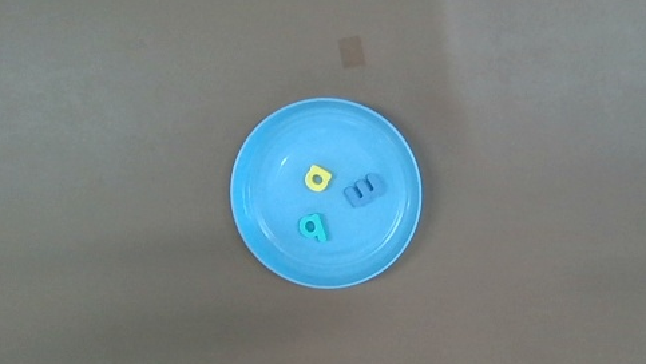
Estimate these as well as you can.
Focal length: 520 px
how wide the round bright blue shallow plate located at x=339, y=135 is? No need to be exact.
Answer:
20 cm.
